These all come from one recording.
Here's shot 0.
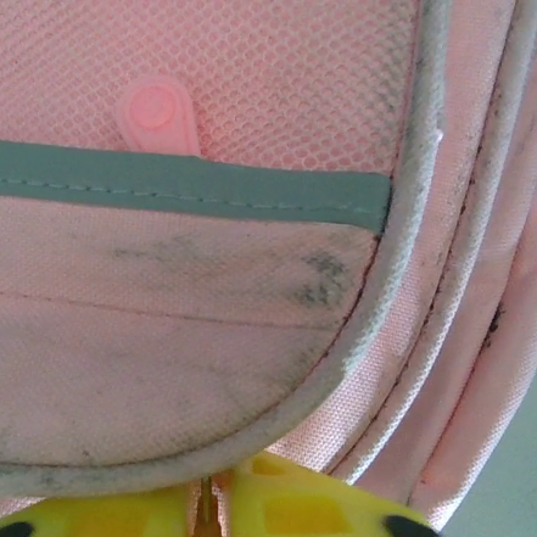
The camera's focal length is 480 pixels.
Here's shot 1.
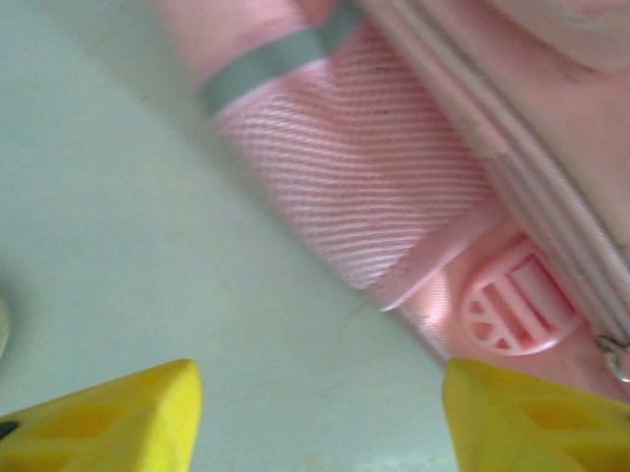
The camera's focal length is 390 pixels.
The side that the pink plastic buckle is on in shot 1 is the right.
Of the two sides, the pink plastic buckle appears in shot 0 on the left.
